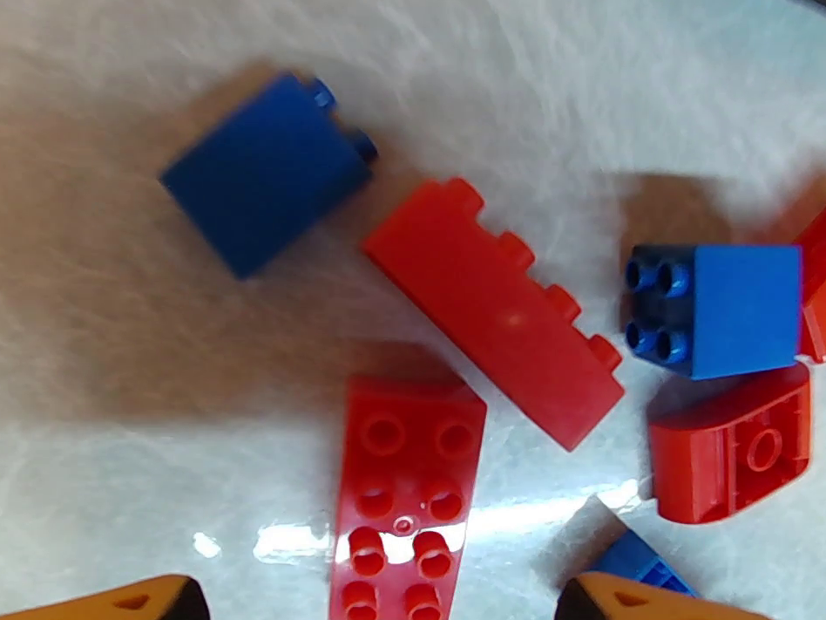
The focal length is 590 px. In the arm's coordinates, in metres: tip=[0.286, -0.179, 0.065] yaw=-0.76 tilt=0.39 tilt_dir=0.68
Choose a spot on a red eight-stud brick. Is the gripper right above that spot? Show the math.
Red eight-stud brick: pixel (401, 503)
Where the gripper would land: (325, 464)
Gap right in the image ~ 0.017 m
Gap up in the image ~ -0.003 m
Image right, in the arm's axes = (cos(yaw), sin(yaw)) = (cos(-0.76), sin(-0.76)) = (0.725, -0.689)
Image up, in the arm's axes = (-sin(yaw), cos(yaw)) = (0.689, 0.725)
Move = gap right * image right + gap up * image up = 0.017 * (0.725, -0.689) + (-0.003) * (0.689, 0.725) = (0.010, -0.014) m
New position = tip + move = (0.286, -0.179) + (0.010, -0.014) = (0.296, -0.193) m
Distance to move = sqrt(0.010**2 + (-0.014)**2) = 0.017 m
Lined up (within 0.02 m)? 0.017 < 0.02, so yes
